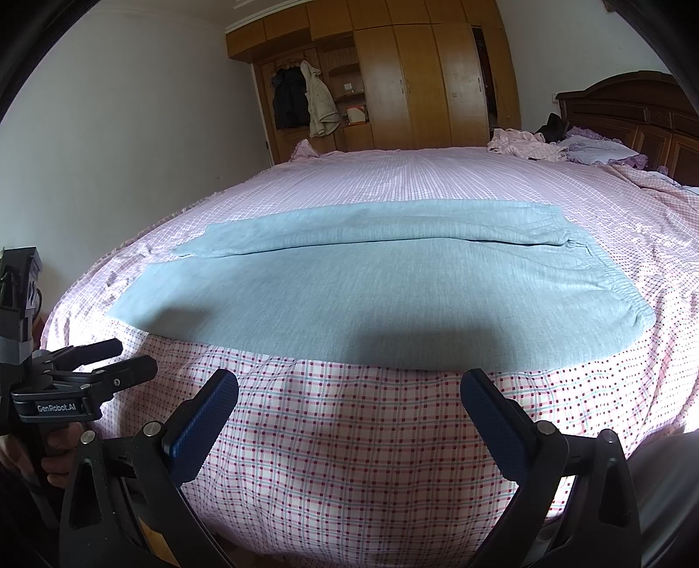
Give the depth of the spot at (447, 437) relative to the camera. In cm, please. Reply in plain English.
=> 11.6 centimetres, roughly.
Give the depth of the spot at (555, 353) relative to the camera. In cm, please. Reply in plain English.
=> 13.6 centimetres, roughly.
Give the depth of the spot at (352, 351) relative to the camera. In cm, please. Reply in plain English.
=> 17.9 centimetres, roughly.
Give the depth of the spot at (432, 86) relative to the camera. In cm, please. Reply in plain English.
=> 184.8 centimetres, roughly.
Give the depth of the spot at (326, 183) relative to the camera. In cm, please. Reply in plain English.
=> 70.7 centimetres, roughly.
